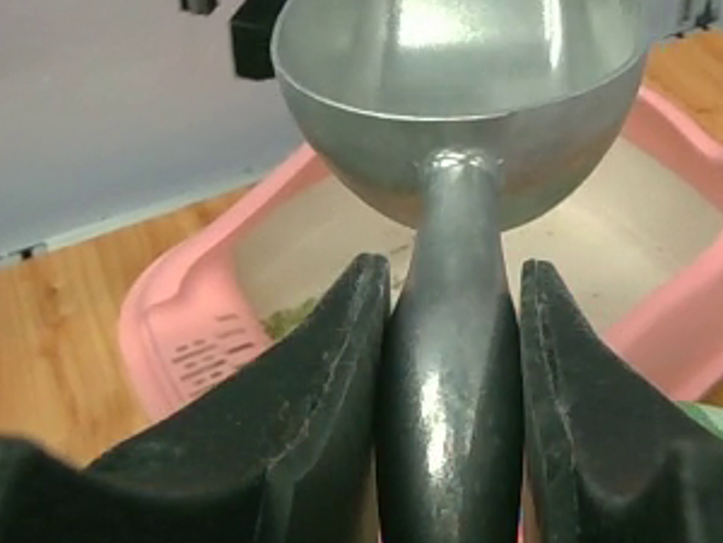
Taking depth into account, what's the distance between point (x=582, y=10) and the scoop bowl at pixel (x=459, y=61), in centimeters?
3.3 cm
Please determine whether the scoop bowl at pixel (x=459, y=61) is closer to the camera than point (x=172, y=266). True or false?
true
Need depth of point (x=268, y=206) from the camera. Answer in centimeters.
59.1 cm
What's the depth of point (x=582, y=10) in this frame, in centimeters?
21.8 cm
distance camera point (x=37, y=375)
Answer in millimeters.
662 mm
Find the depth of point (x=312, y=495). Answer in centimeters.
8.3 cm
